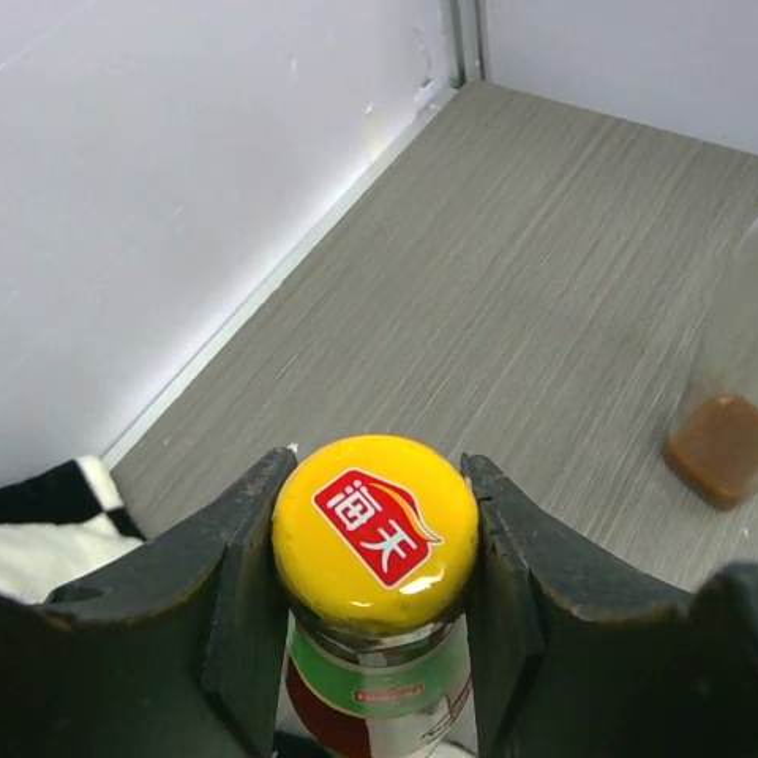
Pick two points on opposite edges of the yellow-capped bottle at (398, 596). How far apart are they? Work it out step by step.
Real span ≈ 2.6 cm
Endpoints: (289, 596), (461, 596)
Span in the image = 461 − 289 = 172 px
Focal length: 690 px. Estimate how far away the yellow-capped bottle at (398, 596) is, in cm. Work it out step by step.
Depth = focal length × real span / span in the image = 690 × 2.6 / 172 = 10.4 cm
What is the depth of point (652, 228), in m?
0.511
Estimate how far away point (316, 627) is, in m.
0.109
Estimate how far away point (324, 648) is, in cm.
11.8
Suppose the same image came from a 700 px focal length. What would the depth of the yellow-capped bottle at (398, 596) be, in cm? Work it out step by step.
Depth = focal length × real span / span in the image = 700 × 2.6 / 172 = 10.6 cm
